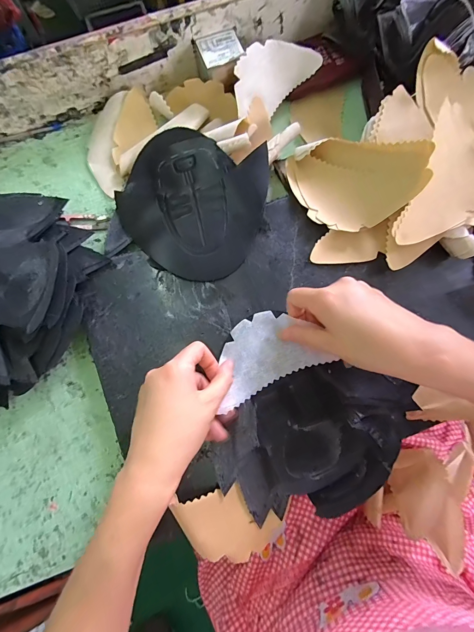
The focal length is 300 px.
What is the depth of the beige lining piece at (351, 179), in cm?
33.9
